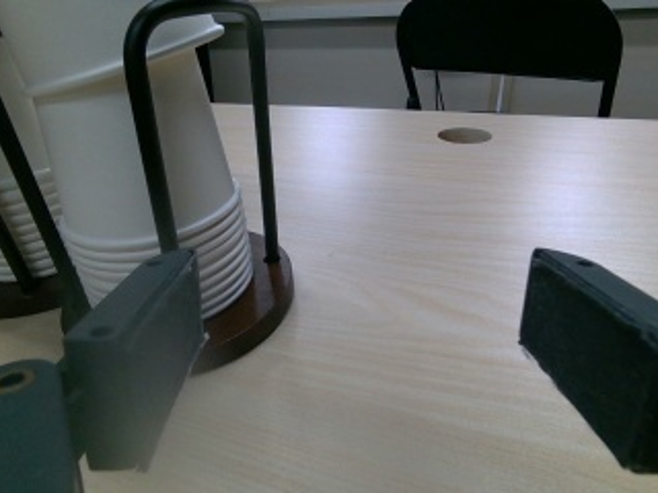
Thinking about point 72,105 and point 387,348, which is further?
point 387,348

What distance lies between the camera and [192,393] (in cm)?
17.1

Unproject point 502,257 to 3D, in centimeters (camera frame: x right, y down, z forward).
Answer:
(9.3, 0.6, 24.1)

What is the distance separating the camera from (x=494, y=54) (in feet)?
2.950

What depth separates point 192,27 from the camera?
16.0 cm

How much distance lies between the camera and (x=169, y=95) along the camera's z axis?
155mm

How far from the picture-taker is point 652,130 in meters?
0.407

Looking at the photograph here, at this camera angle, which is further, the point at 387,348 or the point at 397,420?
the point at 387,348

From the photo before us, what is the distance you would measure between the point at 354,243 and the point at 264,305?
0.270 ft

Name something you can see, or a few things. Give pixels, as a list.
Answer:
- wire-framed holder (241, 298)

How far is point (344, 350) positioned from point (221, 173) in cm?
8.9

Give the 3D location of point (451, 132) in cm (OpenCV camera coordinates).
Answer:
(11.8, -11.0, 43.3)

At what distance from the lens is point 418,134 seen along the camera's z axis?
43.4 cm

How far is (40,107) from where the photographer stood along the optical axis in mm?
150

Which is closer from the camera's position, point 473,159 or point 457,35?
point 473,159

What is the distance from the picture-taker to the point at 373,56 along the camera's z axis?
1519 millimetres

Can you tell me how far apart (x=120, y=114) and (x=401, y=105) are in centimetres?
152.2

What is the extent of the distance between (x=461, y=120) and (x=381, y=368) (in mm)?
360
